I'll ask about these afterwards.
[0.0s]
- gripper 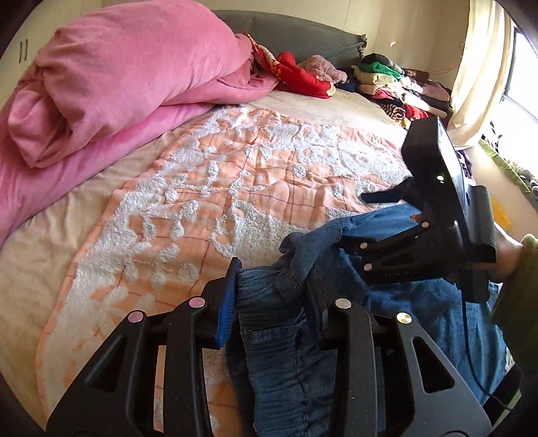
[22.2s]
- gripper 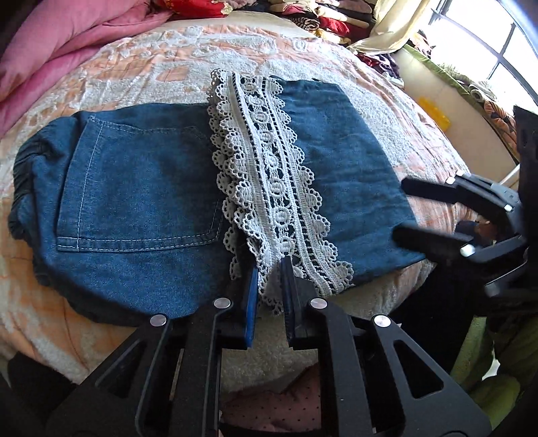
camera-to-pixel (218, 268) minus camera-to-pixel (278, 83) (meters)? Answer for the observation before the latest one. about -0.63 m
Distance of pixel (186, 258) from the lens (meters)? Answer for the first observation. about 0.19 m
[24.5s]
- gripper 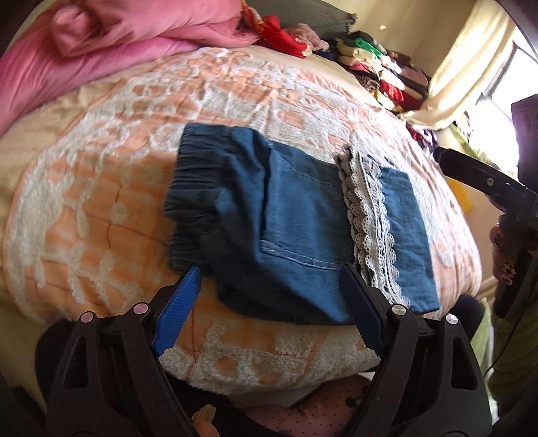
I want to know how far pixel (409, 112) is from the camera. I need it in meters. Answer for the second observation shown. about 0.35 m
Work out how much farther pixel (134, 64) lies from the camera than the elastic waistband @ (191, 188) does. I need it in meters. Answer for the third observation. about 0.19 m
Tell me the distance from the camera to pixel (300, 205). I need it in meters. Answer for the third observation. about 0.18 m
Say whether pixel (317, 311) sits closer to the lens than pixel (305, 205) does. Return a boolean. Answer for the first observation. true
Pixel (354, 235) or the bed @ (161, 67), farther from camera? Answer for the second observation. the bed @ (161, 67)
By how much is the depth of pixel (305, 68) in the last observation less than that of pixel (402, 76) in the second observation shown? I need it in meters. 0.47 m
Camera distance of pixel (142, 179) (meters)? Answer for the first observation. about 0.24 m
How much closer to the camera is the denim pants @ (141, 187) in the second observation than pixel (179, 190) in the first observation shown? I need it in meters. 0.13 m
